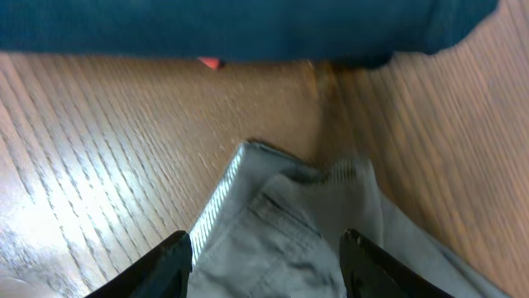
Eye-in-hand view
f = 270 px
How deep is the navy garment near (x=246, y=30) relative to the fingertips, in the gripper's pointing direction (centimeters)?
3.4 cm
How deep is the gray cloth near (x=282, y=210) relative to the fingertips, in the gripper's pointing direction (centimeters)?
7.2 cm
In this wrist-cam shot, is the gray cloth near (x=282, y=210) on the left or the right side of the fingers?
Right
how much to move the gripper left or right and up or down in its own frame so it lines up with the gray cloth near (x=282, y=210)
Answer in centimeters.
1.1 cm to the right, 4.3 cm down
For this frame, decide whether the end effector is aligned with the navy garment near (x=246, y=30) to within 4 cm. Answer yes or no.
No
